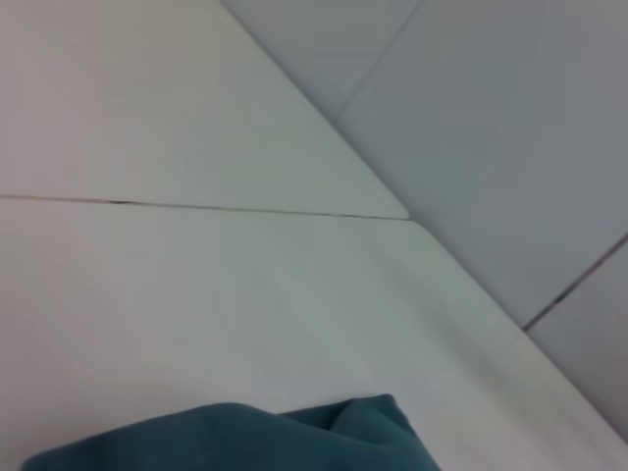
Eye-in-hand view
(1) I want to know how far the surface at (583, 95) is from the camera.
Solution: 684 mm, roughly.
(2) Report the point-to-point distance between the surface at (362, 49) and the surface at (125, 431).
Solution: Best guess: 708 mm.
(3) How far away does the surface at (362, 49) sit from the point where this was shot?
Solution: 847 mm or so.
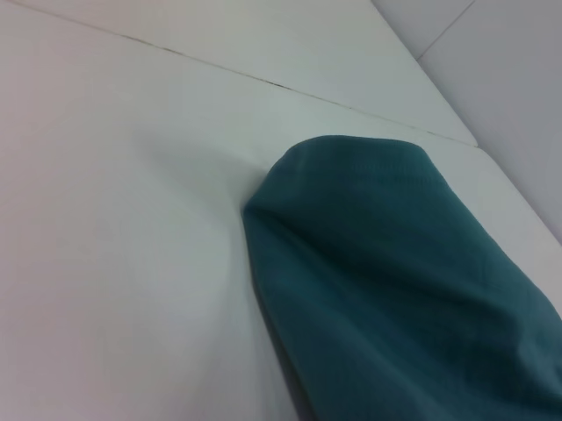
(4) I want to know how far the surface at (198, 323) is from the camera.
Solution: 234 mm, roughly.
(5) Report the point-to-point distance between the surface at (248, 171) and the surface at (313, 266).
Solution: Best guess: 84 mm.
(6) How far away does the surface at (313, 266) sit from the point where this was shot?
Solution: 290 mm or so.
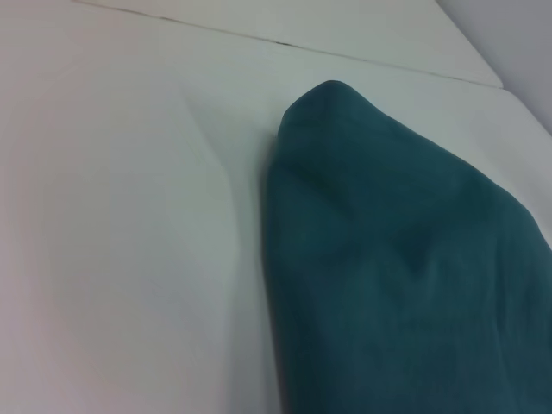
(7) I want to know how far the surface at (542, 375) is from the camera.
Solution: 315 mm, roughly.
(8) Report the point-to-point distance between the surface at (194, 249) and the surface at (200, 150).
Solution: Best guess: 69 mm.
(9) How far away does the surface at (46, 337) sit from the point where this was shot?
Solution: 180 mm or so.
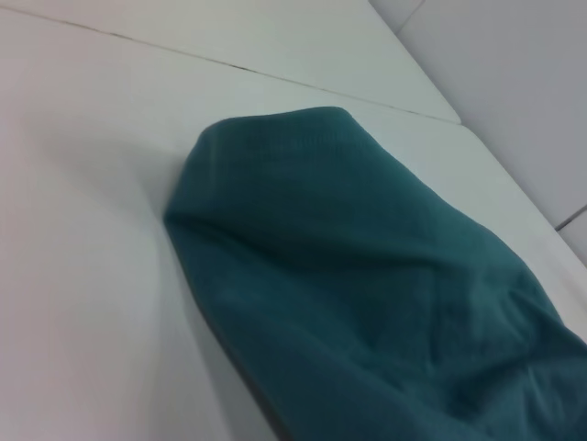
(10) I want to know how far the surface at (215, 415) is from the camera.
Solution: 222 mm, roughly.
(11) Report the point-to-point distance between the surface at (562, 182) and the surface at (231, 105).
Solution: Best guess: 541 mm.
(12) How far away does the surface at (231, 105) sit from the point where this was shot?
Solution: 395 mm or so.
